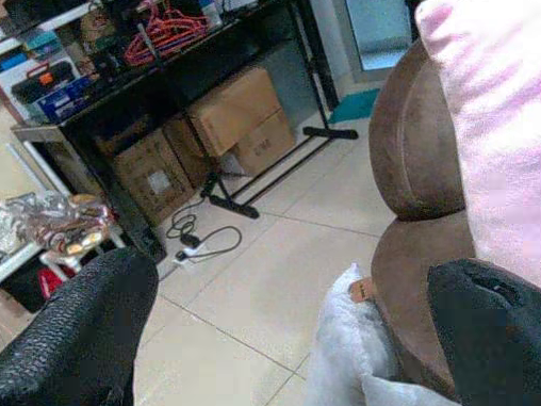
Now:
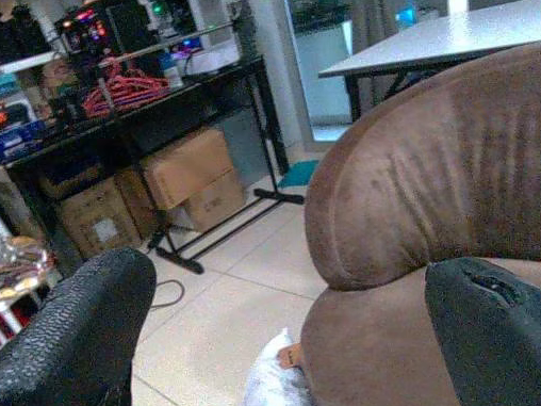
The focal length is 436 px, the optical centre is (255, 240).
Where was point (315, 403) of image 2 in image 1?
[391, 333]
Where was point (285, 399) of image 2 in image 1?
[361, 330]
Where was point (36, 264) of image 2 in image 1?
[99, 220]
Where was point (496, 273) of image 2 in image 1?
on the gripper
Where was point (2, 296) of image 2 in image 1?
[71, 252]
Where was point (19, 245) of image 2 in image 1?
[80, 202]
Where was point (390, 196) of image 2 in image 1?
hidden
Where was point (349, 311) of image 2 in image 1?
[423, 241]
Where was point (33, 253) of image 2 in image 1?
[94, 209]
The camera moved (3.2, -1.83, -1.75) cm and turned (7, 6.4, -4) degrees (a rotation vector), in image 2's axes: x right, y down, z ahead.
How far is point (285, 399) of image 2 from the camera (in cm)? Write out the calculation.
Same point in image 1: (361, 330)
Lens distortion: small
Without the rotation = (361, 330) rotated by (-7, -6.4, 4) degrees = (305, 391)
Shift in x = 305 - 285 = 20 px
Pixels from centre = 305 - 255 = 50 px
Depth = (focal length · move right - pixels from centre · move ahead) / shift = (436 · 3.2 - 50 · (-1.75)) / 20 = (1395.2 - (-87.5)) / 20 = 1482.7 / 20 = 74.1 cm
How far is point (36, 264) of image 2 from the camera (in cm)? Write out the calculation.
Same point in image 1: (99, 220)
Lens distortion: small
Without the rotation = (99, 220) rotated by (-7, -6.4, 4) degrees = (41, 261)
Shift in x = 41 - 36 = 5 px, too small to triangulate
Depth ≈ 170.0 cm
